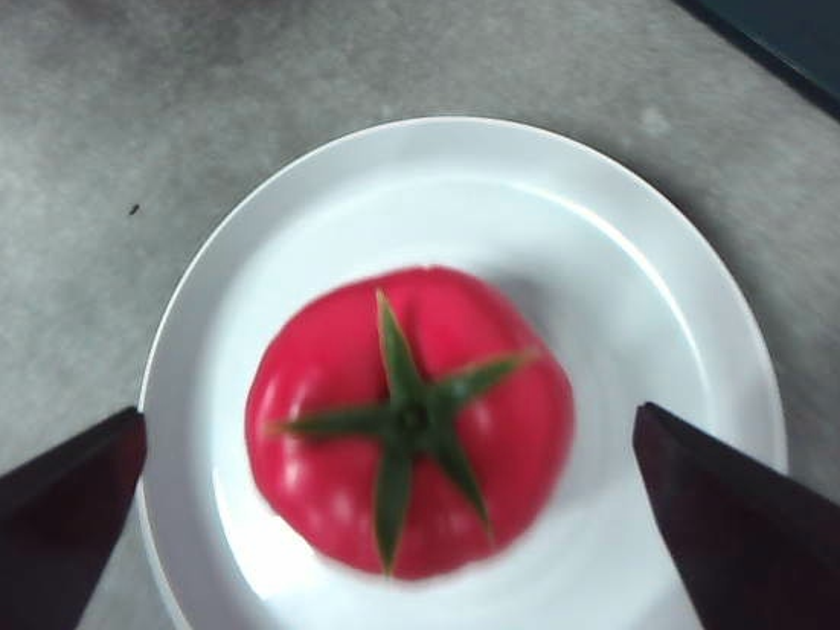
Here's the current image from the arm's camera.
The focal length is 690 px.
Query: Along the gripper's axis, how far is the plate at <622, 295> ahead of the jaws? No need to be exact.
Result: around 3 inches
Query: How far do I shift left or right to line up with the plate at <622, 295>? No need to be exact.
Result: right by 3 inches
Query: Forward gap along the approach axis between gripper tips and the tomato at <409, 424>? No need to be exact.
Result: around 1 inch
